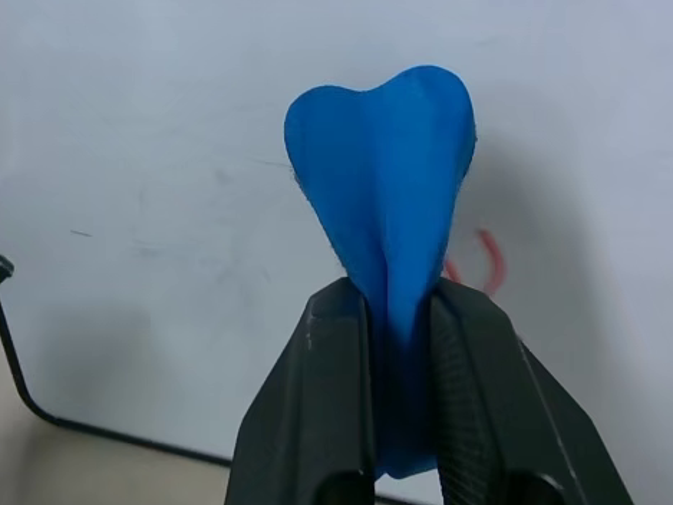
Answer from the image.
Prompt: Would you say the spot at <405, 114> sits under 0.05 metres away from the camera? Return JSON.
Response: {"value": false}

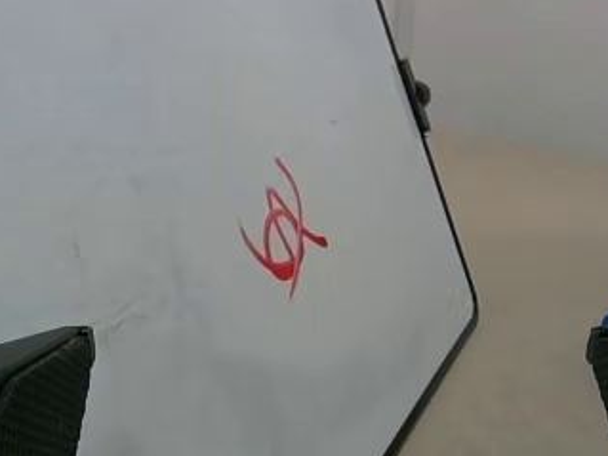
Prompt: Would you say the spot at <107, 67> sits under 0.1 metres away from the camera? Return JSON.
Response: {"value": false}

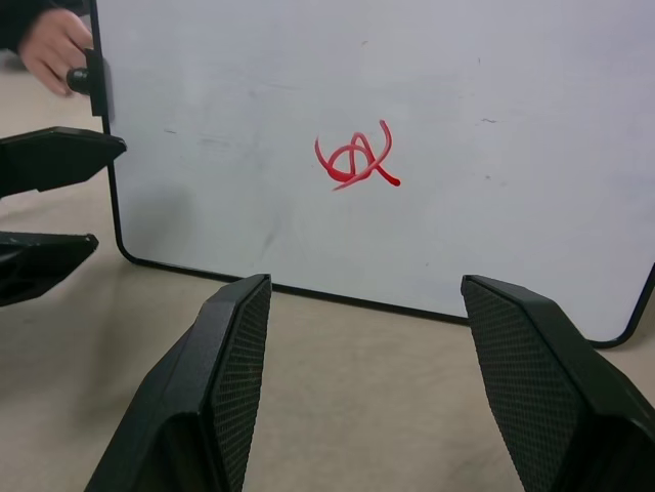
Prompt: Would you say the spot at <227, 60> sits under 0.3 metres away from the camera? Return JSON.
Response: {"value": true}

